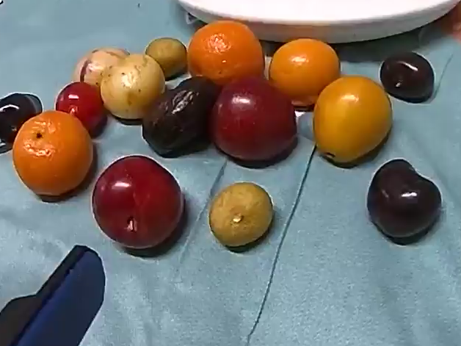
For a loop over y counting up from 0 in top-left-origin pixel coordinates, which is reached first, the yellow-green fruit at 241,211 or the yellow fruit at 351,114? the yellow fruit
Would a leftward swipe starting at the yellow-green fruit at 241,211, as seen by the camera, head toward the yellow fruit at 351,114? no
Sweeping a vertical line from the image's left edge toward its right, would it reach the yellow fruit at 351,114 before the yellow-green fruit at 241,211? no
